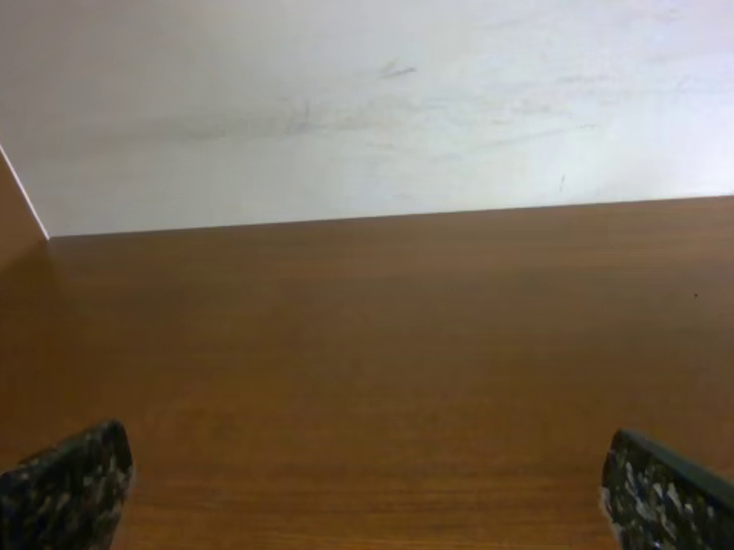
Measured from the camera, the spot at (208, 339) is 446 millimeters away.
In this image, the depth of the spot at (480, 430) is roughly 318 millimeters.
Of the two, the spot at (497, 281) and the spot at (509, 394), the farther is the spot at (497, 281).
